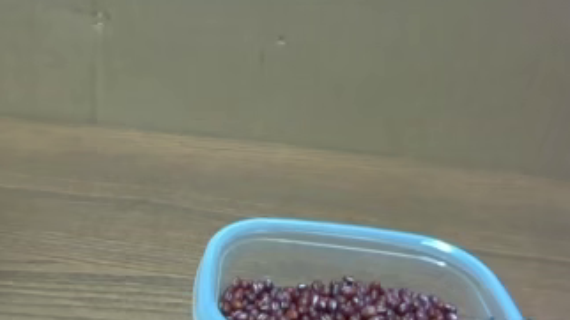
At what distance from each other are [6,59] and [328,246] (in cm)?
43.7

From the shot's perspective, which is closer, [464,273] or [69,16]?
[464,273]

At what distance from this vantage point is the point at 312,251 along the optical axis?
14.06 inches

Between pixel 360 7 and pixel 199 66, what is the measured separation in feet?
0.562

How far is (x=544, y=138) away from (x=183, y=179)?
1.244ft

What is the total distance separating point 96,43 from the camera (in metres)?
0.587

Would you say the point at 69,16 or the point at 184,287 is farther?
the point at 69,16

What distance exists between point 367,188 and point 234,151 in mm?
139

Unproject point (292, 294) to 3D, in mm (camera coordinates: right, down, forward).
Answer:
(3, 79, 345)

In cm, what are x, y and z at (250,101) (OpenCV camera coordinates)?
(-3.9, -6.3, 62.1)

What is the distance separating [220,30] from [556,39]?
1.068 ft

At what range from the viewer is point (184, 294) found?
1.275ft

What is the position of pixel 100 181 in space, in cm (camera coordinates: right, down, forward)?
(-17.1, 2.0, 51.1)

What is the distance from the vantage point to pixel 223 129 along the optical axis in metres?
0.633

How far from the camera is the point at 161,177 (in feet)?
1.746

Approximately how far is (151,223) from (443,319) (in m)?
0.232

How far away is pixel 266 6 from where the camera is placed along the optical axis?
58.1 cm

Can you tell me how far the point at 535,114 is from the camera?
63.9 cm

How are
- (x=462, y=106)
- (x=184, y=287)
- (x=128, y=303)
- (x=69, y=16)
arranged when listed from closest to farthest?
(x=128, y=303), (x=184, y=287), (x=69, y=16), (x=462, y=106)

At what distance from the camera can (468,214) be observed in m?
0.555

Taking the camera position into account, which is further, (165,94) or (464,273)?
(165,94)

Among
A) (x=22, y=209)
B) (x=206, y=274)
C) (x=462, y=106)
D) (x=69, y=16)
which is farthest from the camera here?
(x=462, y=106)

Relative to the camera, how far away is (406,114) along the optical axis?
634mm
